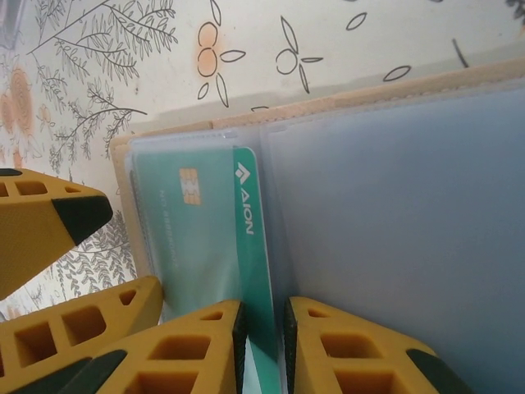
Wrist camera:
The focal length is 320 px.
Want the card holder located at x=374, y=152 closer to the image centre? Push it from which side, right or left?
right

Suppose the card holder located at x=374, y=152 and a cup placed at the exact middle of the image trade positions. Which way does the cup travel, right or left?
right

